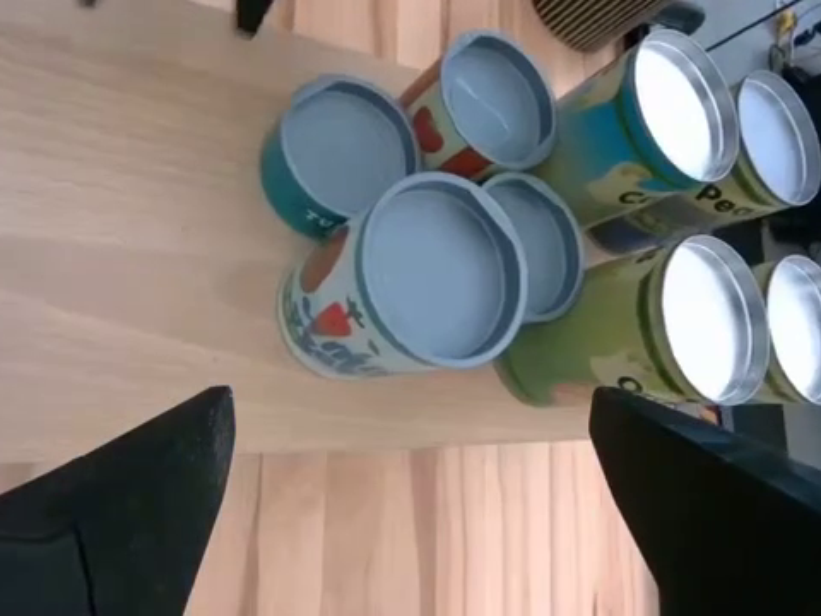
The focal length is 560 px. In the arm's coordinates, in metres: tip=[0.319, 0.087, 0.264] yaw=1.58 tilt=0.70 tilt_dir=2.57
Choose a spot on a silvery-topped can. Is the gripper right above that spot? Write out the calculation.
Silvery-topped can: pixel (478, 101)
Going straight down, the gripper lands at: (259, 418)
Gap right in the image ≈ 0.075 m
Gap up in the image ≈ 0.133 m
Image right, in the arm's axes = (cos(yaw), sin(yaw)) = (cos(1.58), sin(1.58)) = (-0.009, 1.000)
Image up, in the arm's axes = (-sin(yaw), cos(yaw)) = (-1.000, -0.009)
Move = gap right · image right + gap up · image up = 0.075 · (-0.009, 1.000) + 0.133 · (-1.000, -0.009) = (-0.134, 0.074) m
Target = tip + move = (0.319, 0.087) + (-0.134, 0.074) = (0.185, 0.161) m
Length of the move = √((-0.134)² + 0.074²) = 0.153 m
Lined up (within 0.02 m)? 0.153 ≥ 0.02, so no
